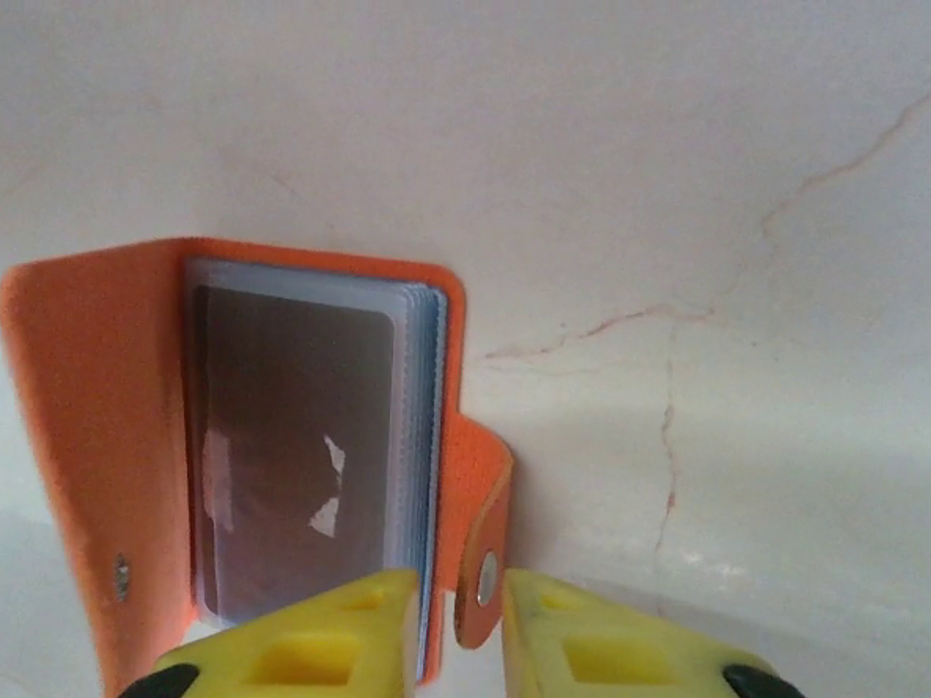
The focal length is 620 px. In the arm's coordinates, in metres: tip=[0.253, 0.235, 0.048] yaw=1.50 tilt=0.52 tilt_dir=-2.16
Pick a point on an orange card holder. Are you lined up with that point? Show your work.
Orange card holder: pixel (93, 326)
Where the gripper would land: (540, 508)
Error right in the image ≈ -0.070 m
Error up in the image ≈ 0.038 m
Image right, in the arm's axes = (cos(yaw), sin(yaw)) = (cos(1.50), sin(1.50)) = (0.071, 0.997)
Image up, in the arm's axes = (-sin(yaw), cos(yaw)) = (-0.997, 0.071)
Move = error right × image right + error up × image up = -0.070 × (0.071, 0.997) + 0.038 × (-0.997, 0.071) = (-0.043, -0.067) m
Goal = tip + move = (0.253, 0.235) + (-0.043, -0.067) = (0.210, 0.168) m
Distance to move = √((-0.043)² + (-0.067)²) = 0.080 m
Lined up (within 0.02 m)? 0.080 ≥ 0.02, so no
